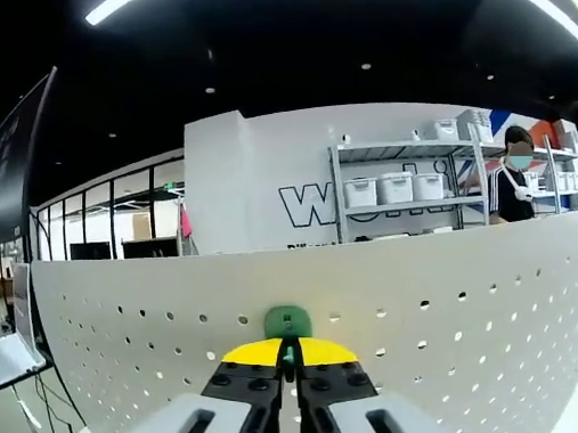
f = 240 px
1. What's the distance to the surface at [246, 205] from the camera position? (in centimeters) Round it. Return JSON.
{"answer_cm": 256}
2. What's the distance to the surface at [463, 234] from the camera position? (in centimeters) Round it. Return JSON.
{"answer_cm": 11}
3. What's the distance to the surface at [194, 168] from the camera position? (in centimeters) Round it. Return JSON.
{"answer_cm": 263}
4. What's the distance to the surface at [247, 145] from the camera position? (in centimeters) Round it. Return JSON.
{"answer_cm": 270}
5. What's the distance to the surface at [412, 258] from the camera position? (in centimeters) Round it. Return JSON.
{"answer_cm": 11}
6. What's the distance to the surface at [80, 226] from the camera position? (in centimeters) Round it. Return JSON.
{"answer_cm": 345}
